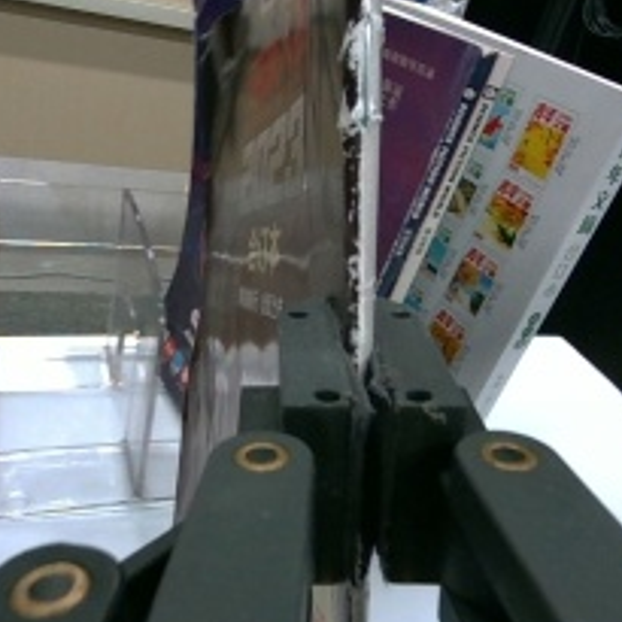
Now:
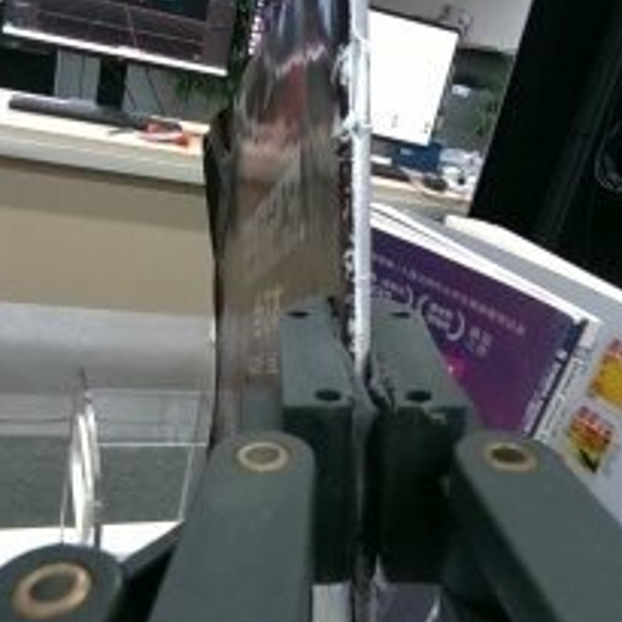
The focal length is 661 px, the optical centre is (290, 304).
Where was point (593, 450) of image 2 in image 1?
[511, 225]
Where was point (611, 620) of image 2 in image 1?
on the gripper
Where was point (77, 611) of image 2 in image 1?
on the gripper
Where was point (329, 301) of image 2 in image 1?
on the gripper
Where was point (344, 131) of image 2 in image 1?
moved
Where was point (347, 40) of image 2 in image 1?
moved
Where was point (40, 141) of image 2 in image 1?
out of view
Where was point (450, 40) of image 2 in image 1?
out of view
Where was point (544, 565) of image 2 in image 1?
on the gripper
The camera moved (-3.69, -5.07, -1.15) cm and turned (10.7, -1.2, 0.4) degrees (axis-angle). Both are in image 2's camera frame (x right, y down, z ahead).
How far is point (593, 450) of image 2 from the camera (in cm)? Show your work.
Match in image 1: (511, 225)
Lens distortion: small
Corrected for the turn = (511, 225) rotated by (-10.7, 1.2, -0.4) degrees = (525, 347)
Shift in y = 347 - 450 = -103 px
Pixels from centre = 347 - 304 = 43 px
Depth = (focal length * move down - pixels from centre * move ahead) / shift = (661 * (-5.07) - 43 * (-1.15)) / (-103) = (-3351.27 - (-49.45)) / (-103) = -3301.82 / (-103) = 32.1 cm
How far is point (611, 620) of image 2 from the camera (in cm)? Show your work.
Match in image 1: it moves with the camera, so can't triangulate
Depth: about 5.0 cm
